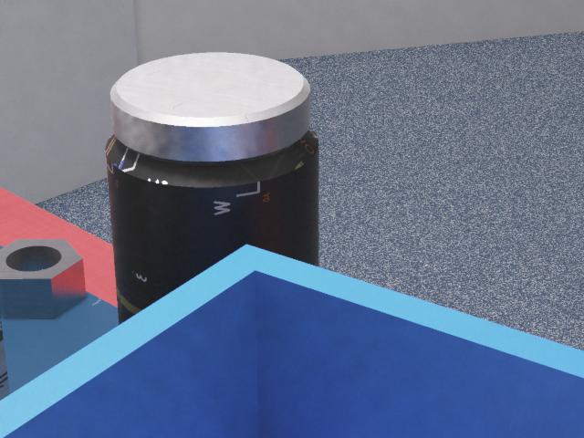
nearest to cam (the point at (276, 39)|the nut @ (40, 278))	the nut @ (40, 278)
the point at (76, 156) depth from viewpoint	2.81 meters
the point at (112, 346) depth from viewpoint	0.33 meters
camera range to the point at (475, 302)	2.40 meters
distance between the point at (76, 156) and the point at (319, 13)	1.01 meters
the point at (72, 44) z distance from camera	2.72 meters
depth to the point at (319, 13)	3.56 meters
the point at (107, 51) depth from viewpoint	2.79 meters
